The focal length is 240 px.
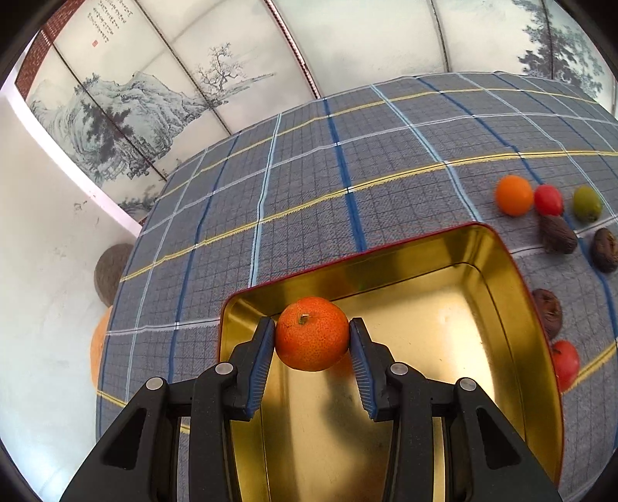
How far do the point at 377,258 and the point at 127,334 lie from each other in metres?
0.349

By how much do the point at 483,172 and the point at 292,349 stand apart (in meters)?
0.234

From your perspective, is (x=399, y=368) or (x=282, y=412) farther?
(x=282, y=412)

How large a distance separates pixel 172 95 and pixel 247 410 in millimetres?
1187

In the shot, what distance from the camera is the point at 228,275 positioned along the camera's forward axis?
23.2 cm

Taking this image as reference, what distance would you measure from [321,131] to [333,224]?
0.200 meters

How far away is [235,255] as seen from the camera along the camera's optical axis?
24.5 centimetres

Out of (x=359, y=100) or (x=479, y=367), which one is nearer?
(x=479, y=367)

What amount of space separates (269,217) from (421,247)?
0.175 m

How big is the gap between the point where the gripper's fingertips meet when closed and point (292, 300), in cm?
3.0

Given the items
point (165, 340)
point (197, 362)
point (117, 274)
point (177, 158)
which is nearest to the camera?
point (197, 362)

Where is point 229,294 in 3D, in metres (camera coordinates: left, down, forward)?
(0.078, 0.032, 0.219)

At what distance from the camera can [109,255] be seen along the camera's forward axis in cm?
110.6

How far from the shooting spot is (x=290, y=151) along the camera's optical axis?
0.322 meters

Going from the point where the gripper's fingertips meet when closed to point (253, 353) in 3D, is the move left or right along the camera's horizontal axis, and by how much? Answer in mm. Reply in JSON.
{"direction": "left", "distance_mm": 22}

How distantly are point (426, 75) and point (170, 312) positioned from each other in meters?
0.623

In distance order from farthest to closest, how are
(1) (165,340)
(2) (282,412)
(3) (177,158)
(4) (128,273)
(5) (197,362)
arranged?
(3) (177,158) → (4) (128,273) → (1) (165,340) → (5) (197,362) → (2) (282,412)

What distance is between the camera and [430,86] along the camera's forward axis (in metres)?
0.310

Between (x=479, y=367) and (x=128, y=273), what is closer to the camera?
(x=479, y=367)

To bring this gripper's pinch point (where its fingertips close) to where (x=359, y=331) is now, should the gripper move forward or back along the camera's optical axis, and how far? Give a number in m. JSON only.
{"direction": "back", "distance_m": 0.029}

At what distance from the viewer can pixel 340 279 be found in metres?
0.145

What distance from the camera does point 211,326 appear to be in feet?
0.680

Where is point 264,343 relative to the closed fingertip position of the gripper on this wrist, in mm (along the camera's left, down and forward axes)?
(19, 0, -36)

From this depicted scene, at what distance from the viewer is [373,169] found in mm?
234

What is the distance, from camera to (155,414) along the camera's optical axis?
0.162 feet

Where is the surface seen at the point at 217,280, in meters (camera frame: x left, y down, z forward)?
(0.097, 0.020, 0.237)

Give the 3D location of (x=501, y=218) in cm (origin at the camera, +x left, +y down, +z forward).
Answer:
(-16.0, -3.6, 14.9)
